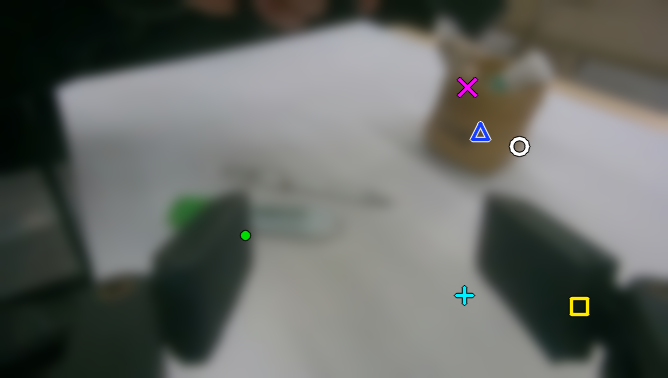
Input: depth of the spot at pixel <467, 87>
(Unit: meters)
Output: approx. 0.261 m
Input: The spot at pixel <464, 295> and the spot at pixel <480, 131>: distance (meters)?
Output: approx. 0.132 m
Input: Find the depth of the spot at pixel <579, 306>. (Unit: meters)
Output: approx. 0.067 m
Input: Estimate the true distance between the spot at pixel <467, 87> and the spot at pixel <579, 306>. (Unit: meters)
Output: approx. 0.226 m
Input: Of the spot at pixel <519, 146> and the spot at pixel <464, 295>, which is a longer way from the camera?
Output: the spot at pixel <519, 146>
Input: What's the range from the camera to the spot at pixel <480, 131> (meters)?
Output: approx. 0.270 m
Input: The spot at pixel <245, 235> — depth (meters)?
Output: approx. 0.097 m
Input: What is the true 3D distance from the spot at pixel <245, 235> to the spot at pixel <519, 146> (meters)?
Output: approx. 0.267 m
